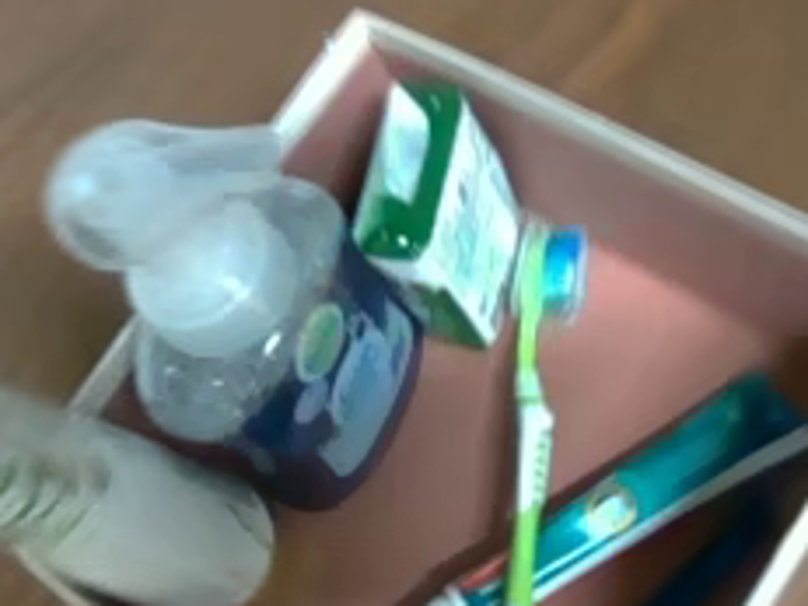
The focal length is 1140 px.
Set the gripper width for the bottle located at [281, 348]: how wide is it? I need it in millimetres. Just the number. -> 69
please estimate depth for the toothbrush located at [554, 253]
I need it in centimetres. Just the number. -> 39.1
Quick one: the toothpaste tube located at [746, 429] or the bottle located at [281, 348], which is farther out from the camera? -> toothpaste tube
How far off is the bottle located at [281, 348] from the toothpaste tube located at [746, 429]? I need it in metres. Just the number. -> 0.155
